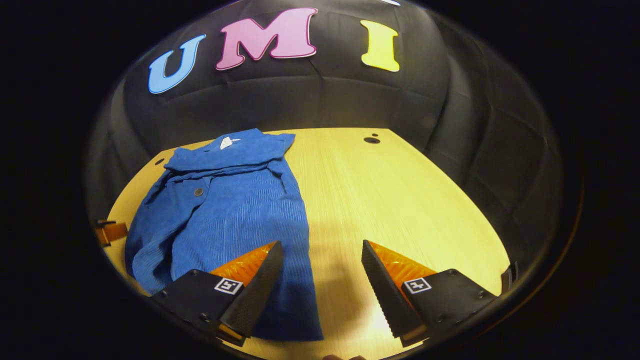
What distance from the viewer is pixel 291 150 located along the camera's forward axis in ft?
1.407

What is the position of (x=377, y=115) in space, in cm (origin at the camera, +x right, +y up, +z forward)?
(22.6, 31.2, 56.6)

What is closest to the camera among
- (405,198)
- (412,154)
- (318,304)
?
(318,304)

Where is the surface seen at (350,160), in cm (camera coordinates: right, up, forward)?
(7.0, 6.3, 37.6)

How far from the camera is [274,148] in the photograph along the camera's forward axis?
0.402 metres

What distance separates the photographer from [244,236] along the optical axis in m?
0.195

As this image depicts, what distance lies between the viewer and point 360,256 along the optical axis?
0.182m

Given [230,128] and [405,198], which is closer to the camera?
[405,198]

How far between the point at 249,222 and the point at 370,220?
0.182m

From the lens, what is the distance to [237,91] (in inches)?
16.83

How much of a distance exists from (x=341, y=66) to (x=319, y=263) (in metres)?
0.620

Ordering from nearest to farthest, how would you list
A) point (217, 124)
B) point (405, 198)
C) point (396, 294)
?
1. point (396, 294)
2. point (405, 198)
3. point (217, 124)

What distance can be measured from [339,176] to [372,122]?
411mm

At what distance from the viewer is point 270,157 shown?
361mm

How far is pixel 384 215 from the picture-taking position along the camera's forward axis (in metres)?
0.238

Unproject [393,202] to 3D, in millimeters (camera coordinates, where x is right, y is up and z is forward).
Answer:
(127, -37, 259)

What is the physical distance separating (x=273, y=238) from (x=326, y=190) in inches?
5.34

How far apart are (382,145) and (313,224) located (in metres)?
0.360

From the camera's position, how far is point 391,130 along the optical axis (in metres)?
0.616

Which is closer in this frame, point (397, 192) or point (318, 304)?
point (318, 304)

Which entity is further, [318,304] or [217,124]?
[217,124]

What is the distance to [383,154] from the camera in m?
0.404

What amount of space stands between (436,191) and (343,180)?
0.675ft
